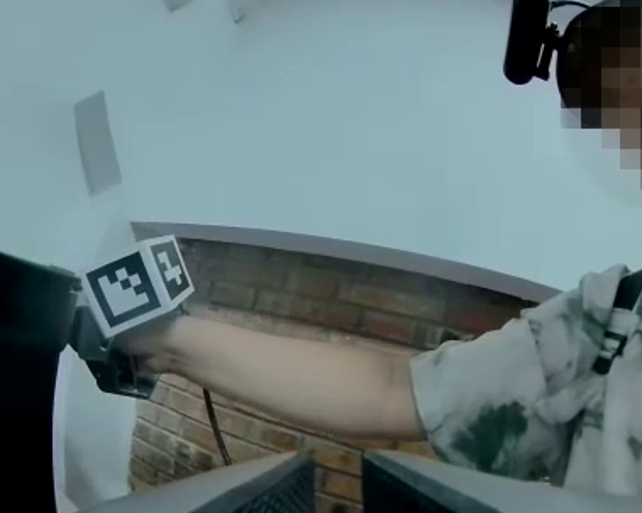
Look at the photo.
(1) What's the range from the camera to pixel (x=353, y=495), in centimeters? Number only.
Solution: 36.8
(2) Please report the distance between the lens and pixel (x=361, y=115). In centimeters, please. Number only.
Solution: 44.5
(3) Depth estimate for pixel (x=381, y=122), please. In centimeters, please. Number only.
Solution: 43.9
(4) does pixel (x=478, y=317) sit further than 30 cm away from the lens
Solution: Yes.
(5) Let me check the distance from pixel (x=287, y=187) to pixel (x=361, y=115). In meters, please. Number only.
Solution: 0.182
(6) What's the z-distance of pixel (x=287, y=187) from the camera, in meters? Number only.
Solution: 0.471
